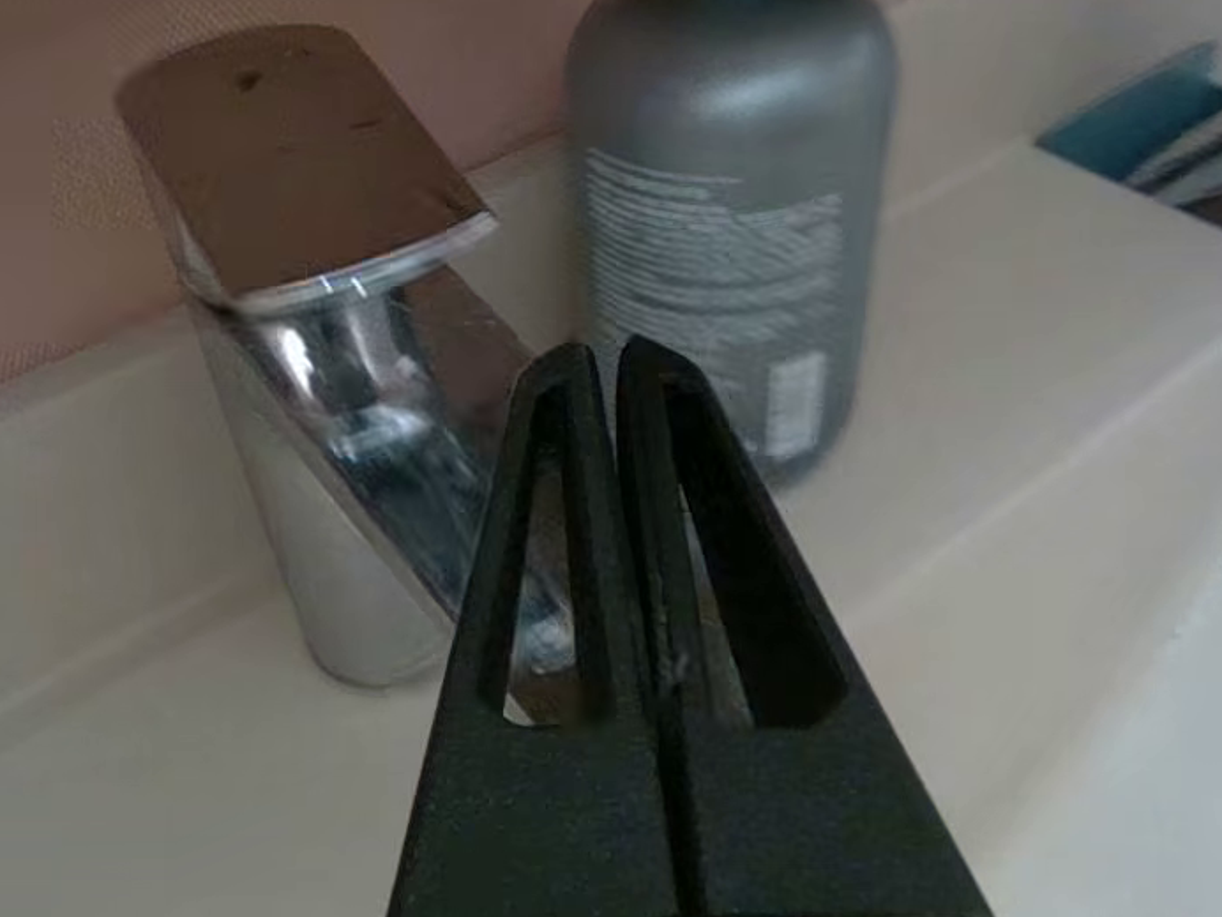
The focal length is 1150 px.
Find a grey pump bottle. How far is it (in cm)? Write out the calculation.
Position in the image: (730, 184)
Edges: (567, 101), (889, 144)
Apparent size = √((889 - 567)² + (144 - 101)²) = 325 px
Physical size ≈ 7.3 cm
Depth = focal length · physical size / apparent size = 1150 · 7.3 / 325 = 25.8 cm
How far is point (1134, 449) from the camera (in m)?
0.334
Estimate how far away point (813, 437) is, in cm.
30.7
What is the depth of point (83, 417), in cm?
29.0
